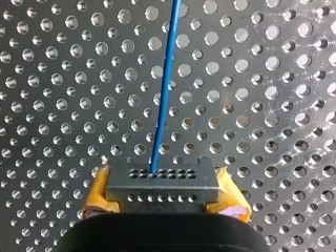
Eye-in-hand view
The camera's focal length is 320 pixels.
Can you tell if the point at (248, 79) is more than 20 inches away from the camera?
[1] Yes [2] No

2

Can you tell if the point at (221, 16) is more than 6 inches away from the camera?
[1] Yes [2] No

1

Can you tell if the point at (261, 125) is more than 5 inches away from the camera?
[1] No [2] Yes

2

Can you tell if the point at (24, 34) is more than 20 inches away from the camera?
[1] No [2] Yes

1

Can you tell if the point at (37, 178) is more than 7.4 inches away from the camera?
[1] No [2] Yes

2

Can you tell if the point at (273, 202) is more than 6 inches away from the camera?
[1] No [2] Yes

2

